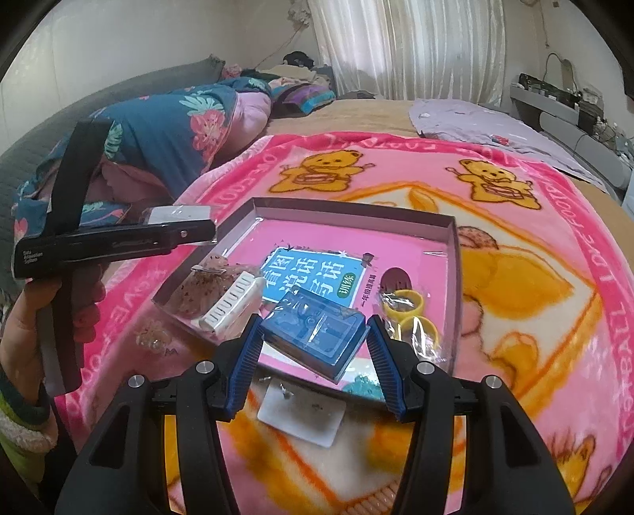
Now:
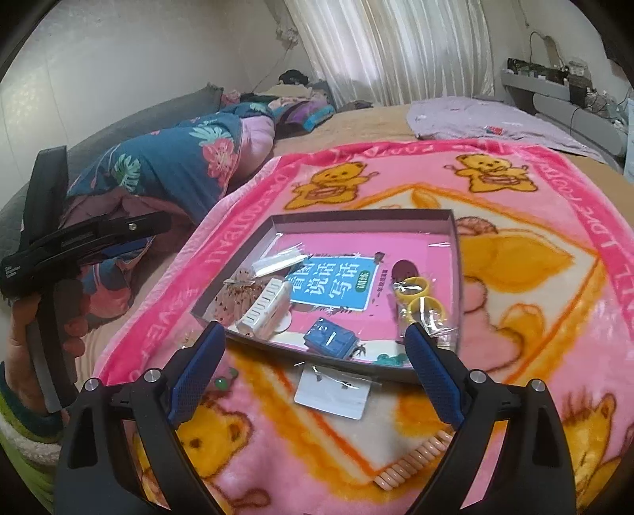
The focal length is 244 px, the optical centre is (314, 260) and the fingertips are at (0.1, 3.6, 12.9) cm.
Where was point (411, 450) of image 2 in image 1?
[383, 485]
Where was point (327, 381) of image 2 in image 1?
[295, 401]
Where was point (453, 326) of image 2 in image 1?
[446, 353]
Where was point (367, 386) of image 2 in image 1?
[340, 412]
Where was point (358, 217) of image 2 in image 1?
[348, 211]
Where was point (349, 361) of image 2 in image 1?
[323, 386]
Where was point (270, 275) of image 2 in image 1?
[244, 265]
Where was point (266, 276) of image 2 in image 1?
[239, 266]
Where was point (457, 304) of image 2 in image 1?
[452, 326]
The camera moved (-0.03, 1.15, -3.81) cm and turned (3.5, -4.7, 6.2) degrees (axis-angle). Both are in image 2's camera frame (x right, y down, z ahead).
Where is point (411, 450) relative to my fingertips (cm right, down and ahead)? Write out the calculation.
Same point in image 1: (383, 485)
Lens distortion: too large to triangulate
Depth: about 13.4 cm
Right of the camera: about 7.5 cm
Down from the camera: about 14.7 cm
Offset = (right, down, depth) - fingertips = (7.5, 14.7, 13.4) - (0.1, 3.6, 12.9) = (7.4, 11.1, 0.5) cm
Would the fingertips close on that exact spot? no
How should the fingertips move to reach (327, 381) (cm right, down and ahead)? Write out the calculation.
Same point in image 1: (295, 401)
Lens distortion: too large to triangulate
Depth: about 19.7 cm
Right of the camera: about 1.1 cm
Down from the camera: about 10.8 cm
Offset = (right, down, depth) - fingertips = (1.1, 10.8, 19.7) - (0.1, 3.6, 12.9) = (1.0, 7.2, 6.8) cm
Would the fingertips close on that exact spot? no
